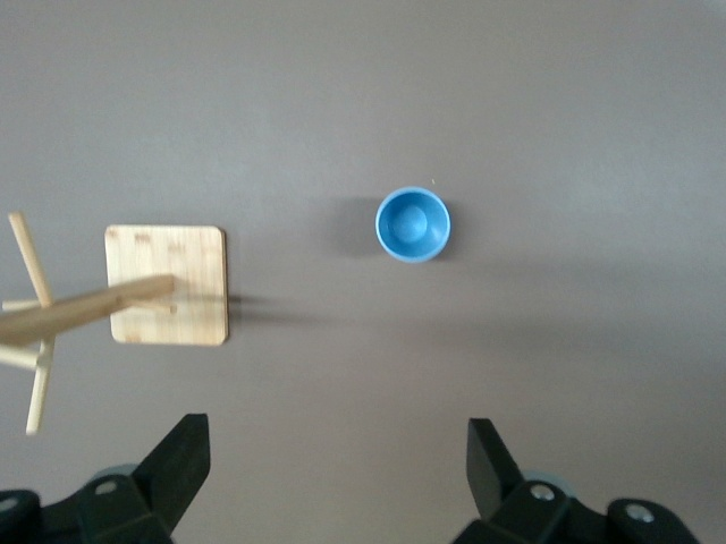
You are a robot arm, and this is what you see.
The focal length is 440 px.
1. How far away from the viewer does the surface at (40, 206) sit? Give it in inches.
The surface at (40, 206) sits about 23.4 inches away.
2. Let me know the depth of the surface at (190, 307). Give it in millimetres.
595 millimetres.
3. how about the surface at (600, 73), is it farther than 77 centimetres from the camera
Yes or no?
No.
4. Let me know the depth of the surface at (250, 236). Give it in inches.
The camera is 23.1 inches from the surface at (250, 236).
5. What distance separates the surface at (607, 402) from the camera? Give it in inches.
It's 23.6 inches away.
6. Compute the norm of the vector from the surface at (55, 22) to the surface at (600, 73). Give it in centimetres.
Approximately 69.5 centimetres.
